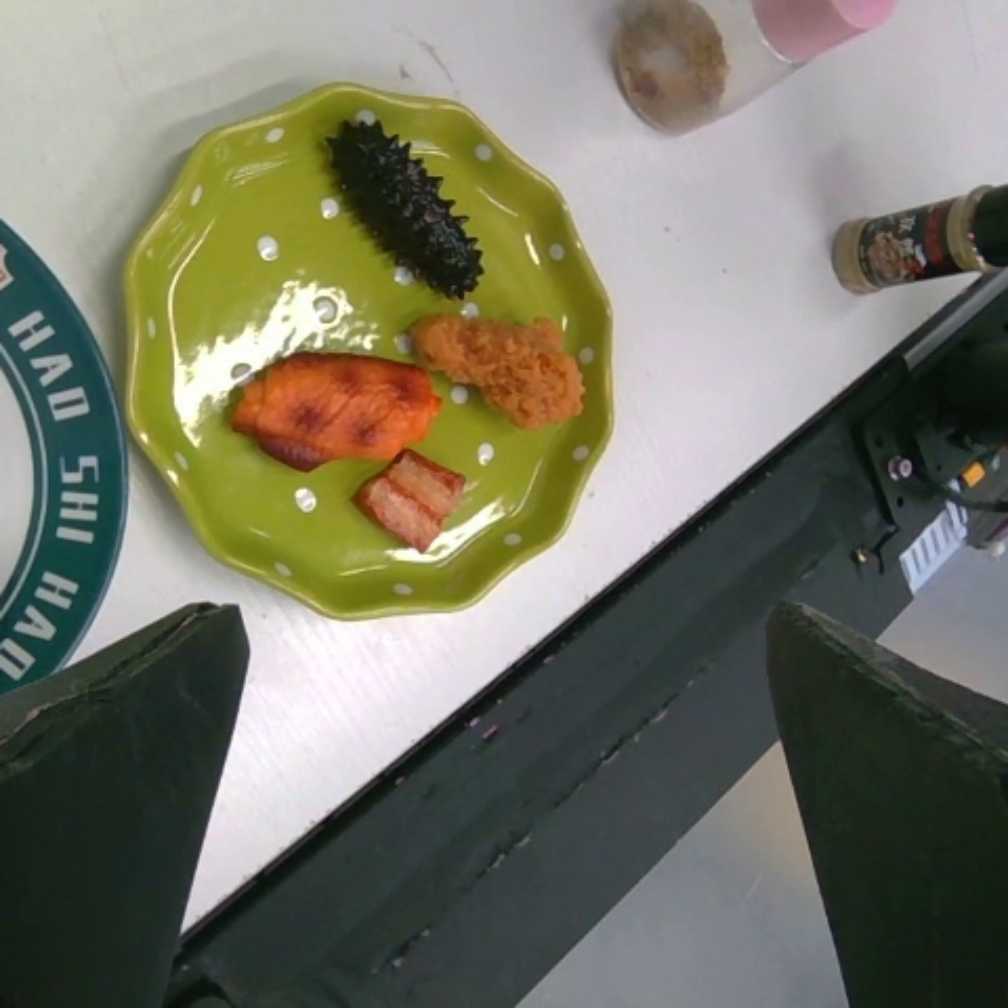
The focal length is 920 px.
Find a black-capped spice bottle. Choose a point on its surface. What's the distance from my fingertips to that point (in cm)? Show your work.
Where the fingertips would meet: at (500, 627), depth ~ 14.9 cm
Black-capped spice bottle: at (1000, 225), depth ~ 41.1 cm
Ahead = object depth - fingertip depth = 41.1 - 14.9 = 26.2 cm
Right of the fingertips ~ 22.4 cm
Down from the fingertips ~ -14.9 cm
Distance = sqrt(ahead**2 + right**2 + down**2) = sqrt(26.2**2 + 22.4**2 + (-14.9)**2) = 37.6 cm
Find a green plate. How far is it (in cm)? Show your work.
Position in the image: (265, 282)
Edge pixels: (365, 88), (374, 613)
Span in the image = sqrt((374 - 365)**2 + (613 - 88)**2) = 525 px
Real span ~ 19.0 cm
Depth = focal length * real span / span in the image = 920 * 19.0 / 525 = 33.3 cm
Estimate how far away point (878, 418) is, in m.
0.509
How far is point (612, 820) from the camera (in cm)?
43.6
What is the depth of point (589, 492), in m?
0.415
